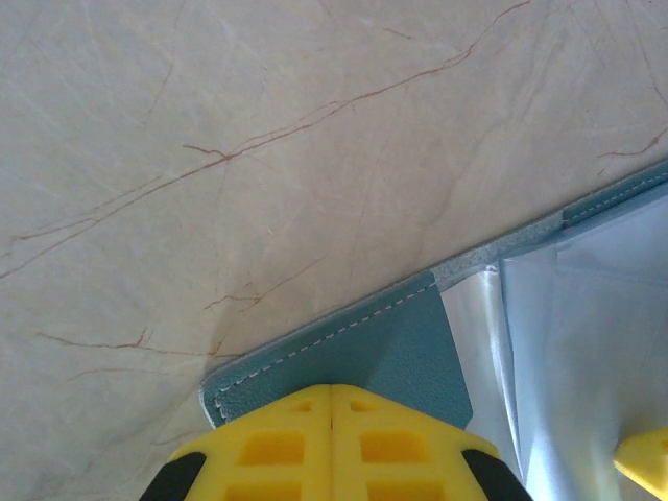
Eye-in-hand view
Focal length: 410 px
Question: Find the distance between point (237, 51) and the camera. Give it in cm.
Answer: 7.5 cm

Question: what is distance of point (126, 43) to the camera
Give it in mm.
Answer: 68 mm

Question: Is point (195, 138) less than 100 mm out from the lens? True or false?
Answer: true

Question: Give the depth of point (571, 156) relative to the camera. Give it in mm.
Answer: 111 mm

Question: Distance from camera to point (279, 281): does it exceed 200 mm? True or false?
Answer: false

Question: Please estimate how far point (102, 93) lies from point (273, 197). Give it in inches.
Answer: 1.4 in

